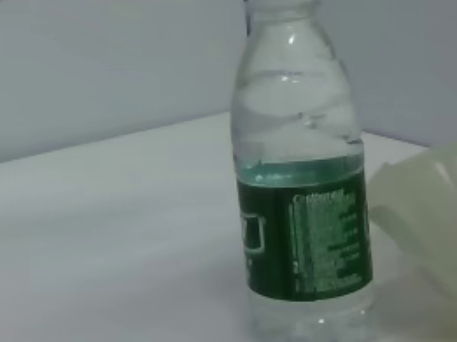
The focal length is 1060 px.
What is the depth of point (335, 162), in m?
0.468
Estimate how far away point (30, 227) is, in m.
0.736
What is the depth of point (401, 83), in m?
0.833
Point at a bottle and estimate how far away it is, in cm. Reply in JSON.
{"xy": [295, 125], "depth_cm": 46.4}
